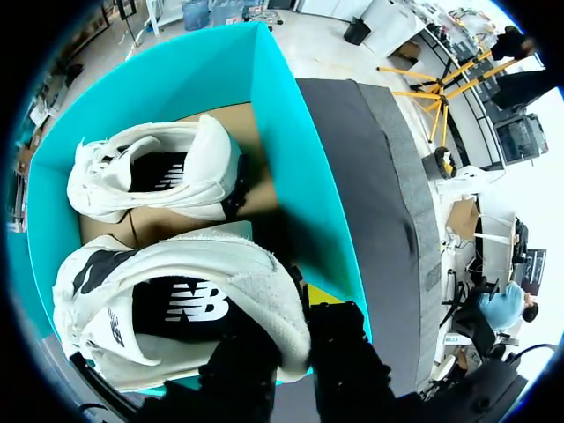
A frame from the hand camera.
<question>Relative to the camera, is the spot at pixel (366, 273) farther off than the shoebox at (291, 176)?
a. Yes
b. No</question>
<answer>a.</answer>
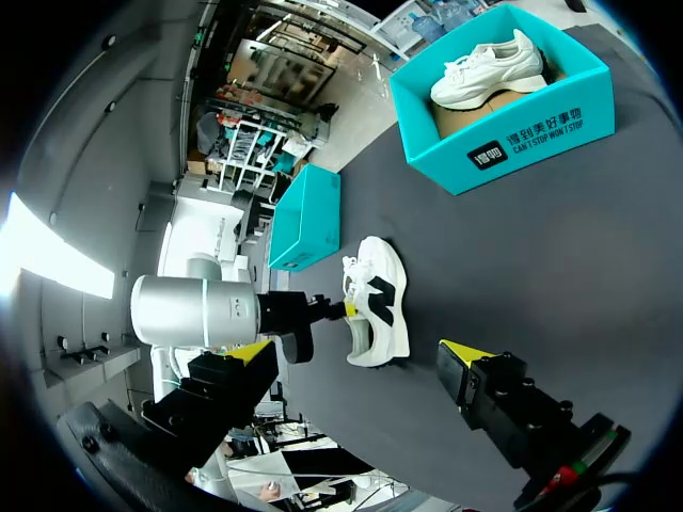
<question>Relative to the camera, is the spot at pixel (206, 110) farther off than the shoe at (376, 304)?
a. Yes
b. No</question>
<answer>a.</answer>
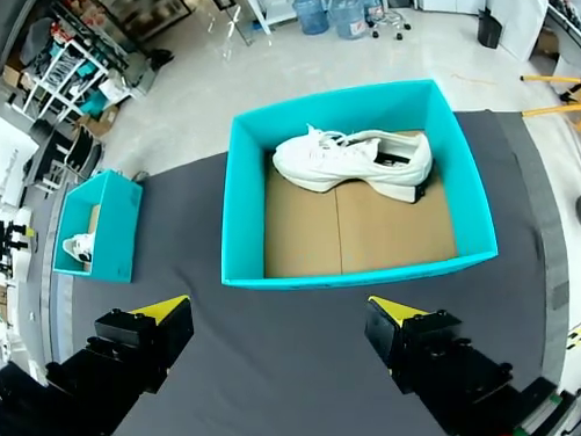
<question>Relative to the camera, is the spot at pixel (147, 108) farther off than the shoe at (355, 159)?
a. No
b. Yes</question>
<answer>b.</answer>
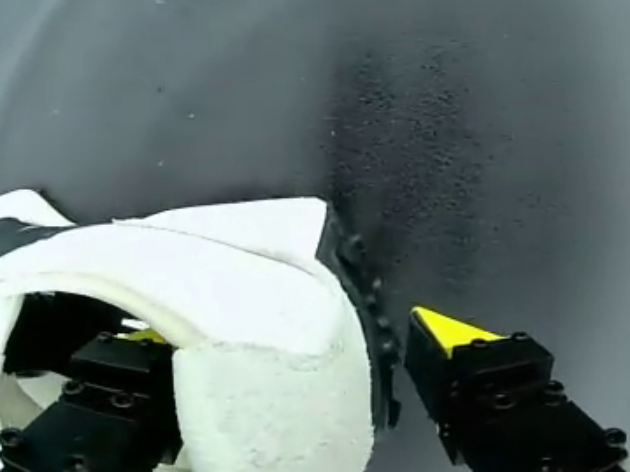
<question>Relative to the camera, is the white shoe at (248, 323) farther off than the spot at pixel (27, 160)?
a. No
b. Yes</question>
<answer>a.</answer>
